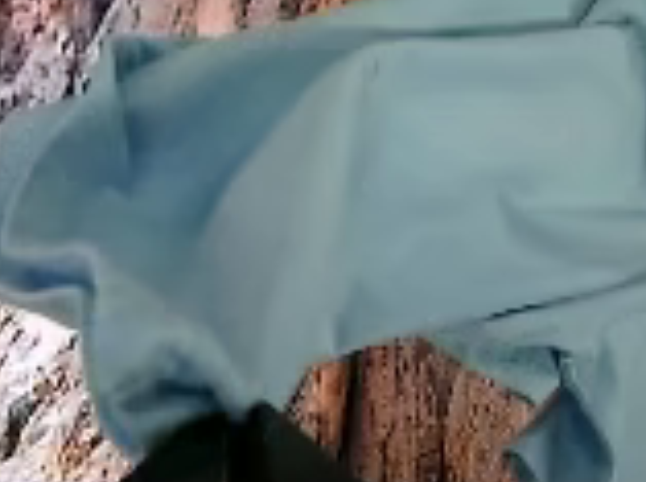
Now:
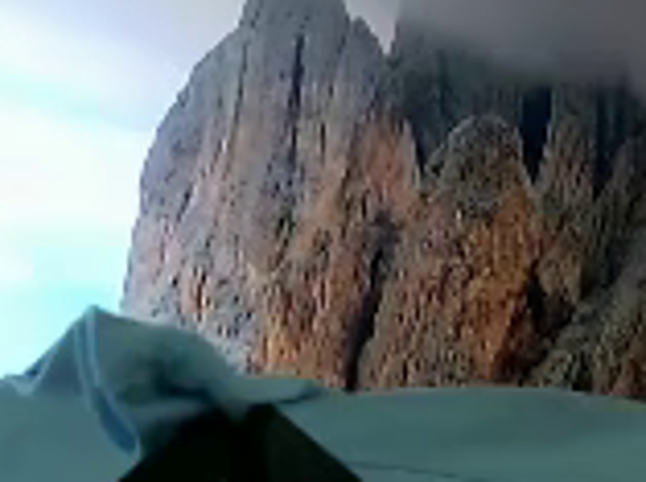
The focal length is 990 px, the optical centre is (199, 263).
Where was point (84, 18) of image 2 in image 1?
out of view
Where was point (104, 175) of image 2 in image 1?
out of view
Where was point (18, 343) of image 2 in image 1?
out of view
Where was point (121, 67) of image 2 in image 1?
out of view
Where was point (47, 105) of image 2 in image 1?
out of view
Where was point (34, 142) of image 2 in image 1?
out of view
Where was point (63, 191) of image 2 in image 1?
out of view
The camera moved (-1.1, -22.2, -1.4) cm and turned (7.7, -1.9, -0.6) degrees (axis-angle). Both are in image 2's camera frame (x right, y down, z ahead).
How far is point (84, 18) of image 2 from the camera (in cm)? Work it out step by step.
Match in image 1: out of view, so can't triangulate
Depth by eye ≈ 42.5 cm
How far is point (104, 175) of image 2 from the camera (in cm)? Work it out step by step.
Match in image 1: out of view, so can't triangulate
Depth by eye ≈ 41.6 cm
